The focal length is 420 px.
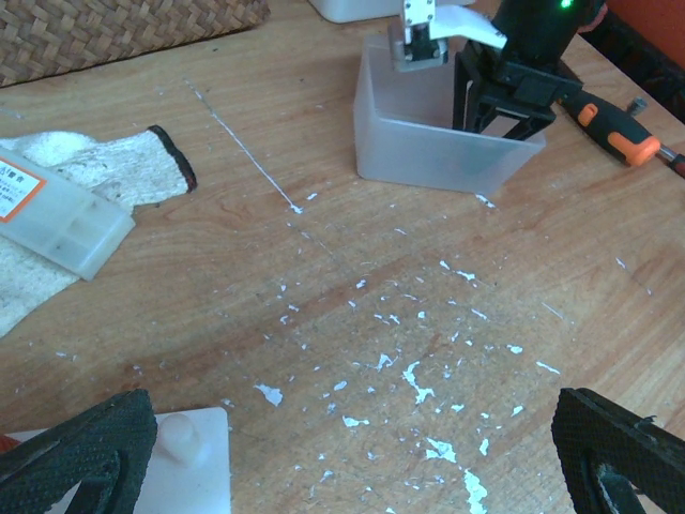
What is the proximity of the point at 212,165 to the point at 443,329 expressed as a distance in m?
0.219

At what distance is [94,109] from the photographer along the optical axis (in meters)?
0.332

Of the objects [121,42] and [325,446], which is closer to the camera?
[325,446]

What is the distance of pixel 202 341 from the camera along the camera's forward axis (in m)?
0.259

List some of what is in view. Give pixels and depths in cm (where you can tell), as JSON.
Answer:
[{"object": "peg", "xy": [177, 435], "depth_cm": 18.9}, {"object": "white glove", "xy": [97, 170], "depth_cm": 29.1}, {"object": "orange screwdriver", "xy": [617, 123], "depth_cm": 44.8}, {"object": "clear plastic case", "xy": [54, 208]}]

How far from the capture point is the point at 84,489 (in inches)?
3.20

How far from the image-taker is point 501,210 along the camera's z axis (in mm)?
380

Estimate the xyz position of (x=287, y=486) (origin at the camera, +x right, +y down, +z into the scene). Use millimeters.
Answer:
(-35, 124, 229)

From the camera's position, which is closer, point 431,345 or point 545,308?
point 431,345

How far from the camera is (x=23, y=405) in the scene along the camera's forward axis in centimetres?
22.0

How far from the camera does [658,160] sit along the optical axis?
484 mm

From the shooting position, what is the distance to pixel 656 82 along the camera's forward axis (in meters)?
0.593

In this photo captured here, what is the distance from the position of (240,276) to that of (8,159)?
0.162 m

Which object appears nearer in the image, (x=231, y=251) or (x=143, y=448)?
(x=143, y=448)

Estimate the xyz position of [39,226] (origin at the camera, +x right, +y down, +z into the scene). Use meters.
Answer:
(-0.187, -0.021, 0.248)

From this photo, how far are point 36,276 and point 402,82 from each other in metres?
0.319

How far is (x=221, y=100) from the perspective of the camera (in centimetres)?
37.0

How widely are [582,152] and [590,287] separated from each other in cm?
18.2
